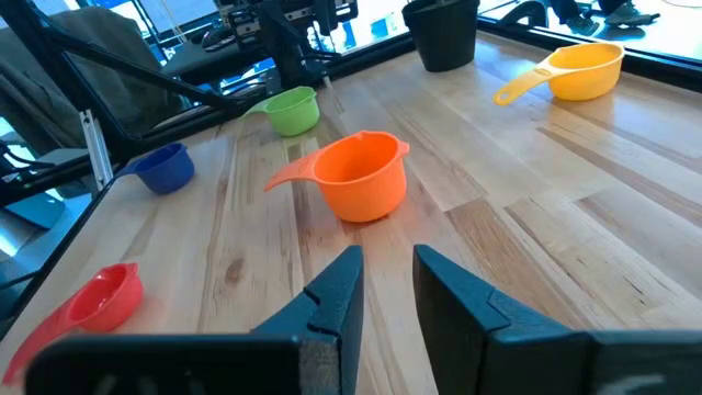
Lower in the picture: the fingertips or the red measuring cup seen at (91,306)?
the red measuring cup seen at (91,306)

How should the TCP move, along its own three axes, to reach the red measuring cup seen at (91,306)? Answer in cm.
left by 25.6, down by 15.1, forward by 17.2

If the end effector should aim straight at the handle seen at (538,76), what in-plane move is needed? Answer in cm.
right by 18.2, up by 4.5

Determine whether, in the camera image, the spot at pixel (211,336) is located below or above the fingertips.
below

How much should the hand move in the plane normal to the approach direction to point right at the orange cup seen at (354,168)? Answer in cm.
left by 1.4, down by 4.5

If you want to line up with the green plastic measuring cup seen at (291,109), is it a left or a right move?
left

